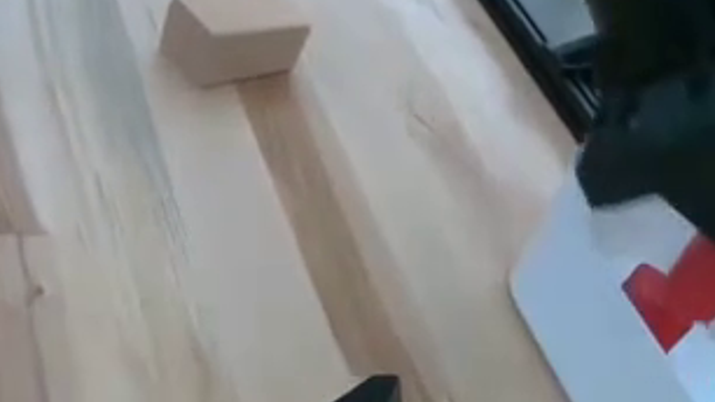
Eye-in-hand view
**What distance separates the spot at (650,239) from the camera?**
390mm

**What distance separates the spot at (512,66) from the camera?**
536mm

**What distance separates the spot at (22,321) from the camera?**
252mm

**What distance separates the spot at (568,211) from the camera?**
316mm

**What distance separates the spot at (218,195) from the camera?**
327mm

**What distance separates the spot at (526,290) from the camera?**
340mm

